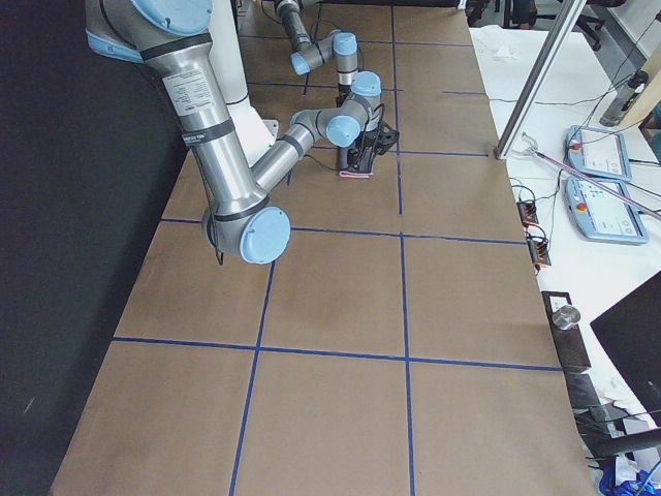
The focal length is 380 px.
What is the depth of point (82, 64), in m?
0.922
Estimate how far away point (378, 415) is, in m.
0.927
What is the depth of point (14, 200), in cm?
77.4
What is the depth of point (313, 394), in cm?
95.5
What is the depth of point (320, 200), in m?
1.316
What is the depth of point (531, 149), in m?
1.601
